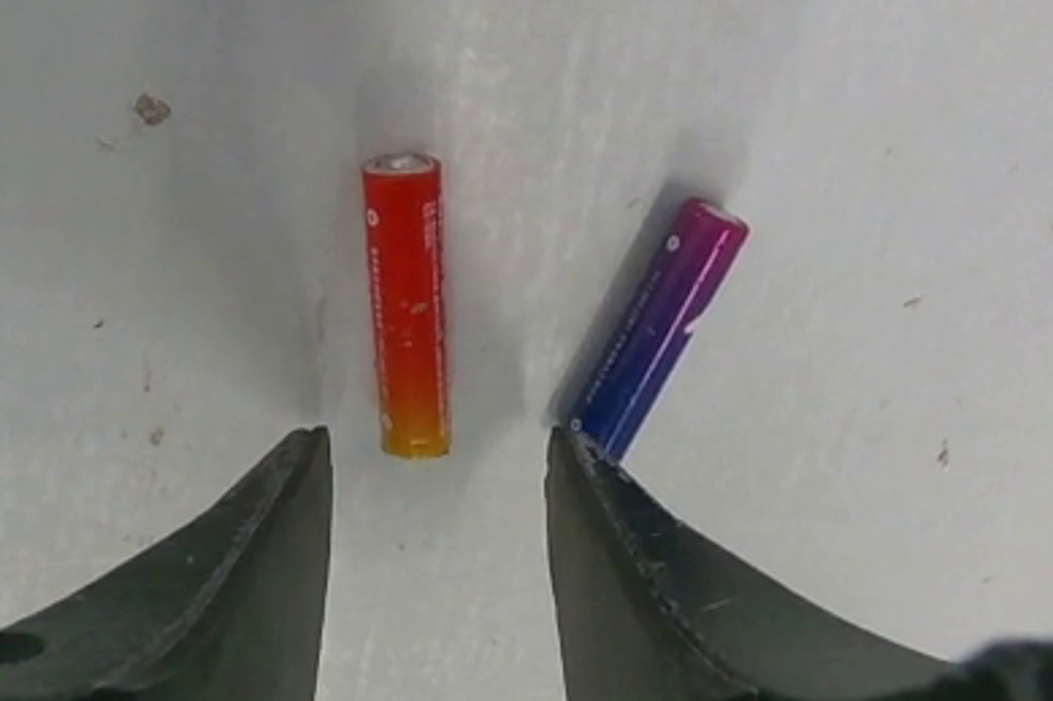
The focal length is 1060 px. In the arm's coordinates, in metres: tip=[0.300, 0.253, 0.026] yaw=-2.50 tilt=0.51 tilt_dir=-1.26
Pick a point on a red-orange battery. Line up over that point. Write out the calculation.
Red-orange battery: at (407, 304)
Going straight down, the gripper lands at: (432, 438)
Gap right in the image ≈ -0.004 m
Gap up in the image ≈ 0.022 m
Image right, in the arm's axes = (cos(yaw), sin(yaw)) = (cos(-2.50), sin(-2.50)) = (-0.801, -0.598)
Image up, in the arm's axes = (-sin(yaw), cos(yaw)) = (0.598, -0.801)
Move = gap right × image right + gap up × image up = -0.004 × (-0.801, -0.598) + 0.022 × (0.598, -0.801) = (0.016, -0.015) m
New position = tip + move = (0.300, 0.253) + (0.016, -0.015) = (0.316, 0.238) m
Distance to move = √(0.016² + (-0.015)²) = 0.022 m
Lined up already (within 0.02 m)? 0.022 ≥ 0.02, so no
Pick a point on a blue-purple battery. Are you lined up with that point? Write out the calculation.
Blue-purple battery: at (659, 328)
Going straight down, the gripper lands at: (432, 438)
Gap right in the image ≈ 0.033 m
Gap up in the image ≈ 0.014 m
Image right, in the arm's axes = (cos(yaw), sin(yaw)) = (cos(-2.50), sin(-2.50)) = (-0.801, -0.598)
Image up, in the arm's axes = (-sin(yaw), cos(yaw)) = (0.598, -0.801)
Move = gap right × image right + gap up × image up = 0.033 × (-0.801, -0.598) + 0.014 × (0.598, -0.801) = (-0.018, -0.031) m
New position = tip + move = (0.300, 0.253) + (-0.018, -0.031) = (0.282, 0.222) m
Distance to move = √((-0.018)² + (-0.031)²) = 0.036 m
Lined up (within 0.02 m)? 0.036 ≥ 0.02, so no
